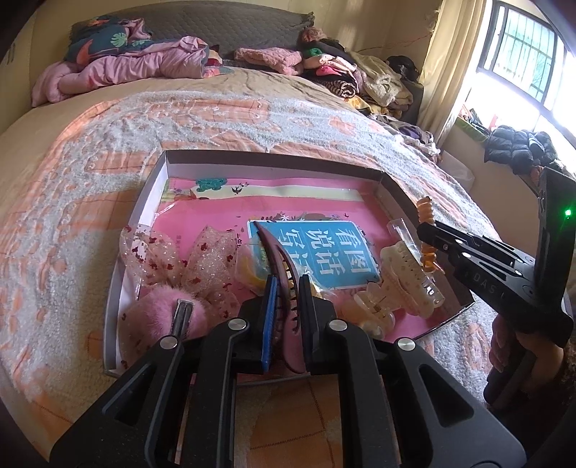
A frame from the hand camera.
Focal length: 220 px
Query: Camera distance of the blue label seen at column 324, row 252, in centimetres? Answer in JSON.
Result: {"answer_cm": 20.4}
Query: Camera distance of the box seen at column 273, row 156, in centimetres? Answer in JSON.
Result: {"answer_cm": 25.4}
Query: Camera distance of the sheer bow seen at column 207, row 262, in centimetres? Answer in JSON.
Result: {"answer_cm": 13.1}
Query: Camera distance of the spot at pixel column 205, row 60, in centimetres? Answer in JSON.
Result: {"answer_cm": 76.0}
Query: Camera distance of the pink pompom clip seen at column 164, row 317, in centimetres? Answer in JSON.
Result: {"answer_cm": 9.1}
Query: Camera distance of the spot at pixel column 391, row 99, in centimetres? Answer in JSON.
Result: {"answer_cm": 128.9}
